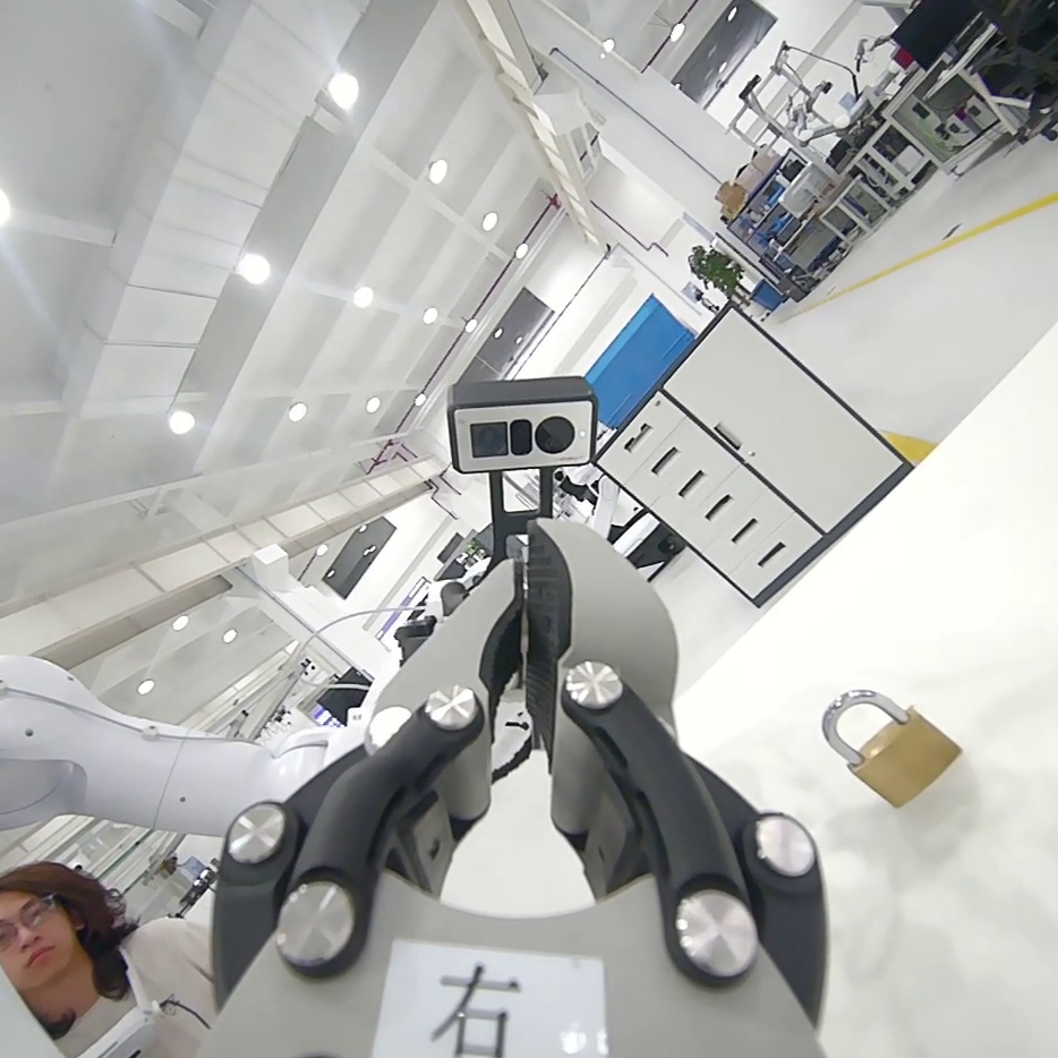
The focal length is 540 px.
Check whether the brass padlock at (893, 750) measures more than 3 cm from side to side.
yes

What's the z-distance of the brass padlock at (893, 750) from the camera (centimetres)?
26.4

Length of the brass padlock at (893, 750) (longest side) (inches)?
2.5

